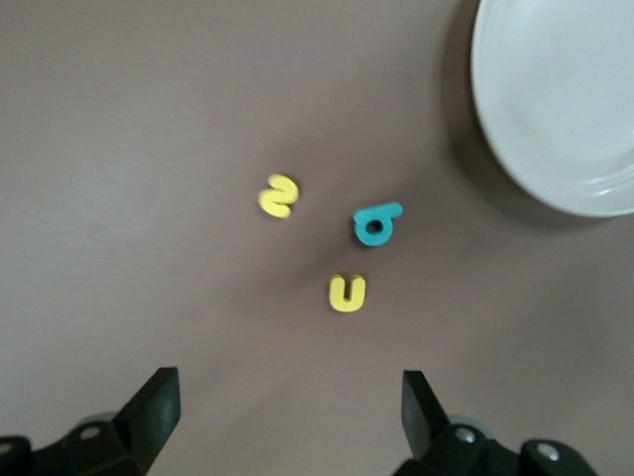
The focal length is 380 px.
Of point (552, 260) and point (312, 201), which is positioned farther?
point (552, 260)

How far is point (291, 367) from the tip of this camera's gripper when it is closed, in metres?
0.109

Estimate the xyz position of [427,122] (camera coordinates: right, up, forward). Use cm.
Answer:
(6.8, 7.4, 24.2)

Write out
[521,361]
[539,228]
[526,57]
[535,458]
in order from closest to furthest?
1. [535,458]
2. [526,57]
3. [539,228]
4. [521,361]

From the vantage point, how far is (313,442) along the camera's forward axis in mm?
282

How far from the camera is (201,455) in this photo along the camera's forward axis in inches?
10.81

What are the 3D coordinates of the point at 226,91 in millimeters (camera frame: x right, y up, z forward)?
(-55, 87, 226)

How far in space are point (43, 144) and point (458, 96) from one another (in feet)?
0.826

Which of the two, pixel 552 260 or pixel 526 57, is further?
pixel 552 260

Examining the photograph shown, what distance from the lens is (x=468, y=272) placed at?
0.267 m

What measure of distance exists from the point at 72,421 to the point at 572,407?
14.62 inches

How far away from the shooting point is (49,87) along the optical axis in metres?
0.215

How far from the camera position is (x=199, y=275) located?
9.73 inches

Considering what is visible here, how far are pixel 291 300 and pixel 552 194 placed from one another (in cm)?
18.1

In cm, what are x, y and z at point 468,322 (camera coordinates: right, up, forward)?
(10.7, -6.0, 27.6)

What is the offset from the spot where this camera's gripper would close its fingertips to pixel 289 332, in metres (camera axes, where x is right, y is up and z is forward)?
(-0.009, -0.004, 0.098)

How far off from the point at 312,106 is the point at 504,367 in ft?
0.770

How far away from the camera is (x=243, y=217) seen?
0.243 meters

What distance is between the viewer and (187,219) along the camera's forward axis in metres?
0.239

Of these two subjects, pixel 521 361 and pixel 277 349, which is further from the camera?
pixel 521 361

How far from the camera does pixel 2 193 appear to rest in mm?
224

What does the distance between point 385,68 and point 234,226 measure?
13.5 centimetres

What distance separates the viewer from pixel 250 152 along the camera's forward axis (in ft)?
0.770

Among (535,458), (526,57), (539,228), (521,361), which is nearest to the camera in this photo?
(535,458)

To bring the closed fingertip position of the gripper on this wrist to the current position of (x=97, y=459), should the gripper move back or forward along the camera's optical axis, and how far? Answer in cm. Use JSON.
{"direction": "back", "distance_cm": 6.9}

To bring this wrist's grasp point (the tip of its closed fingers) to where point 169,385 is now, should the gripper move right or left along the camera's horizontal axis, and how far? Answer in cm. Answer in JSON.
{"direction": "left", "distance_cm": 4.4}

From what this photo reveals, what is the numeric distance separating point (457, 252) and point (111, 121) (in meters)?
0.233
